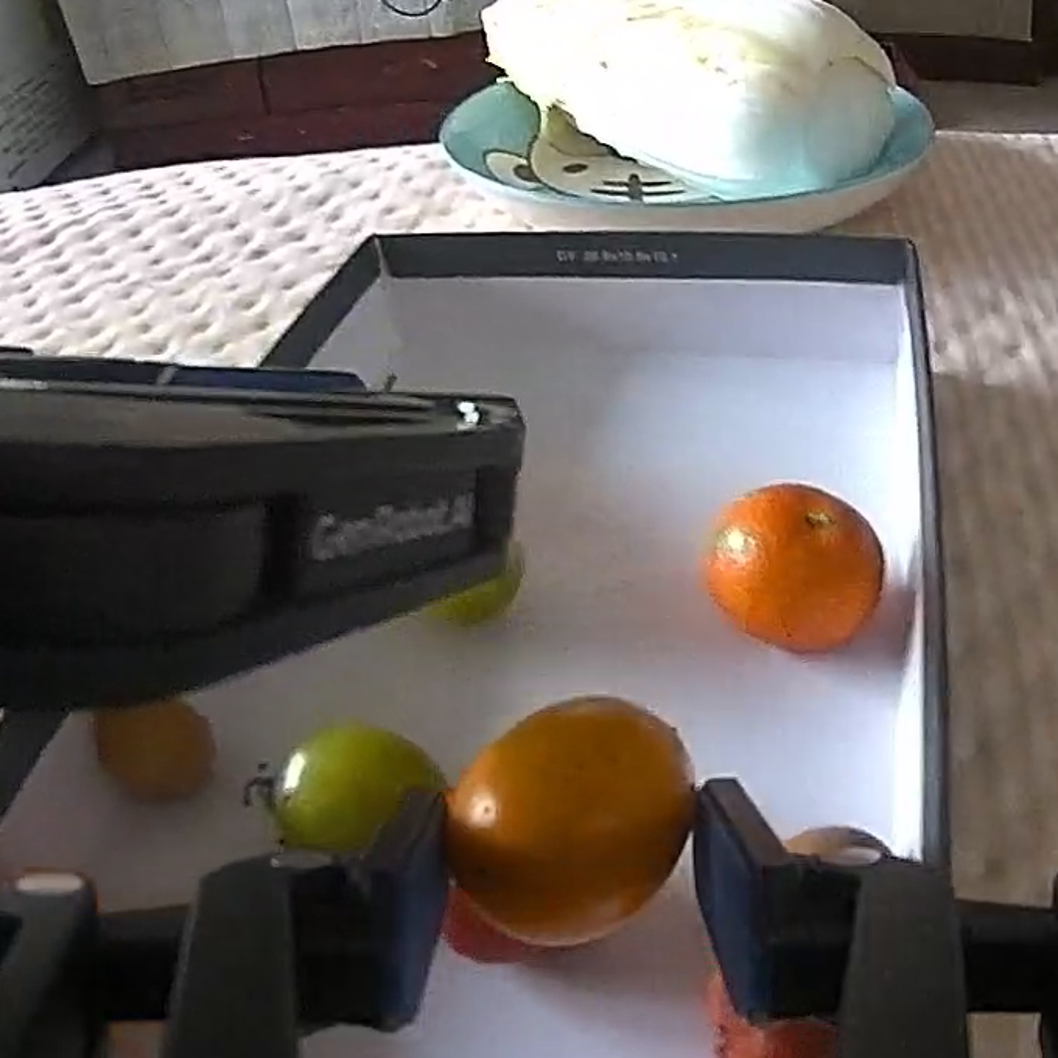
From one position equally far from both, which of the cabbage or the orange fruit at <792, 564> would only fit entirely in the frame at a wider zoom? The cabbage
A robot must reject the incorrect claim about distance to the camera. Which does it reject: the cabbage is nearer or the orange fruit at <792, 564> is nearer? The cabbage is nearer
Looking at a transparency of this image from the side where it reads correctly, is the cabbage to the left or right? Right
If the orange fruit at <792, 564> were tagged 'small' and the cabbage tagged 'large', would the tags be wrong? No
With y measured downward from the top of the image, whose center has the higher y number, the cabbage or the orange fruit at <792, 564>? The orange fruit
